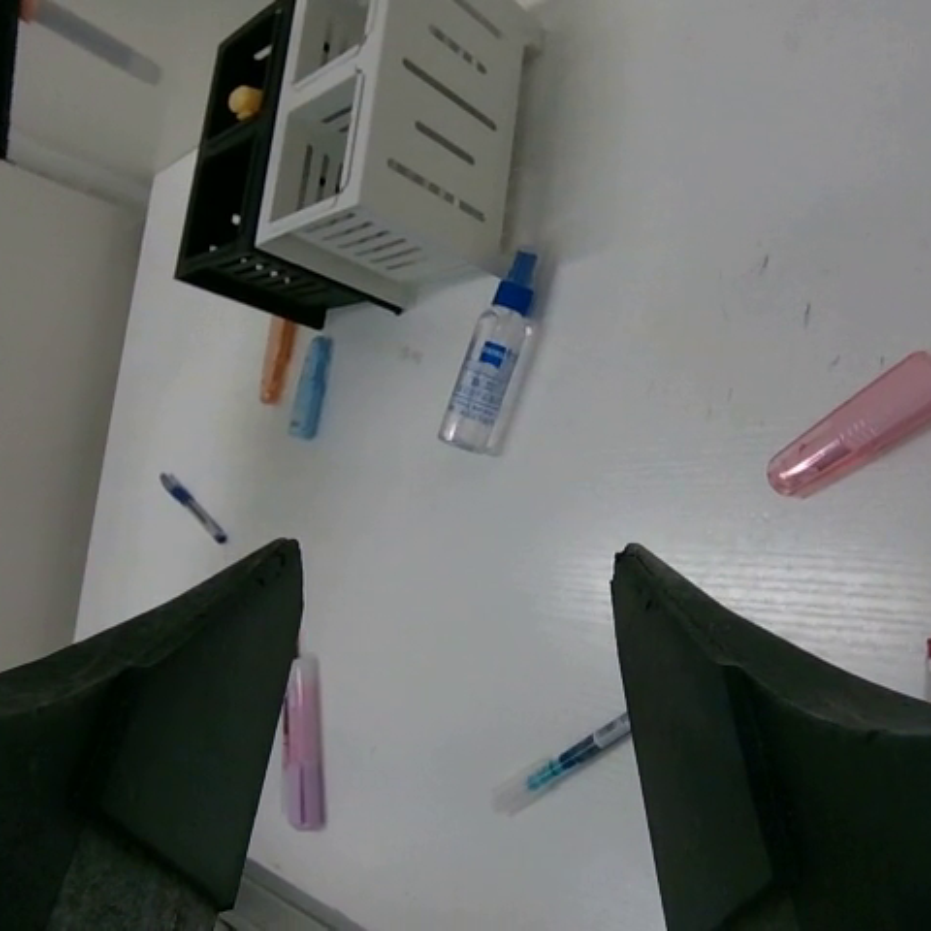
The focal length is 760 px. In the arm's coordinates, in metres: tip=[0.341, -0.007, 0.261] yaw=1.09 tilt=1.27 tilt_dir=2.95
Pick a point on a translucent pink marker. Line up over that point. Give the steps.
Translucent pink marker: pixel (918, 392)
Where the gripper would land: (856, 629)
Gap right in the picture ≈ 0.041 m
Gap up in the picture ≈ 0.092 m
Picture right, in the arm's axes = (cos(yaw), sin(yaw)) = (cos(1.09), sin(1.09)) = (0.462, 0.887)
Picture up, in the arm's axes = (-sin(yaw), cos(yaw)) = (-0.887, 0.462)
Move = gap right * picture right + gap up * picture up = 0.041 * (0.462, 0.887) + 0.092 * (-0.887, 0.462) = (-0.063, 0.079) m
Goal = tip + move = (0.341, -0.007) + (-0.063, 0.079) = (0.278, 0.072) m
Length of the move = sqrt((-0.063)^2 + 0.079^2) = 0.101 m
Lined up before the move (within 0.02 m)? 0.101 >= 0.02, so no
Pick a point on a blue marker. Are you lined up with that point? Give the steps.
Blue marker: pixel (516, 794)
Where the gripper would land: (856, 629)
Gap right in the picture ≈ -0.191 m
Gap up in the picture ≈ -0.082 m
Picture right, in the arm's axes = (cos(yaw), sin(yaw)) = (cos(1.09), sin(1.09)) = (0.462, 0.887)
Picture up, in the arm's axes = (-sin(yaw), cos(yaw)) = (-0.887, 0.462)
Move = gap right * picture right + gap up * picture up = -0.191 * (0.462, 0.887) + (-0.082) * (-0.887, 0.462) = (-0.016, -0.207) m
Goal = tip + move = (0.341, -0.007) + (-0.016, -0.207) = (0.325, -0.214) m
Length of the move = sqrt((-0.016)^2 + (-0.207)^2) = 0.208 m
Lined up (within 0.02 m)? 0.208 >= 0.02, so no
